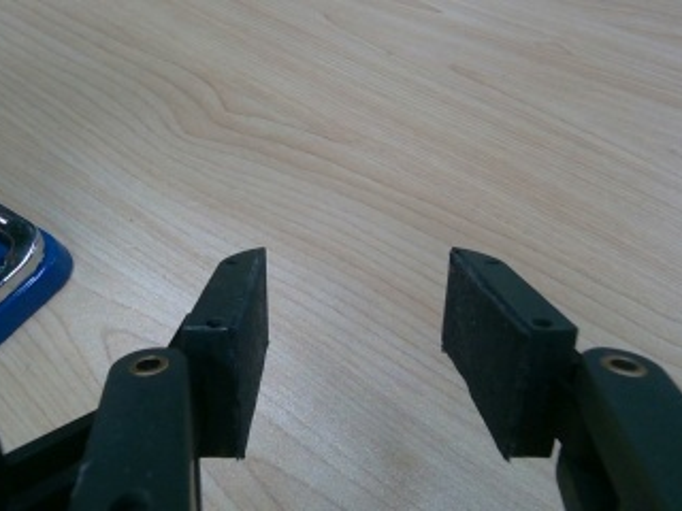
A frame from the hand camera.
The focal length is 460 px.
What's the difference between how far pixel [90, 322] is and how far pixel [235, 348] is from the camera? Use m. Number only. 0.087
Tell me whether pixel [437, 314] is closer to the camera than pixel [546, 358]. No.
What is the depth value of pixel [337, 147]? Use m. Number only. 0.218
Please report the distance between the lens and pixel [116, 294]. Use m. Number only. 0.165
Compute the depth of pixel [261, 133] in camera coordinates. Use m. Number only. 0.222
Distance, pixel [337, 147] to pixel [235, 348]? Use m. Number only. 0.161
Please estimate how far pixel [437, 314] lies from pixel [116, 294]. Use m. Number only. 0.117
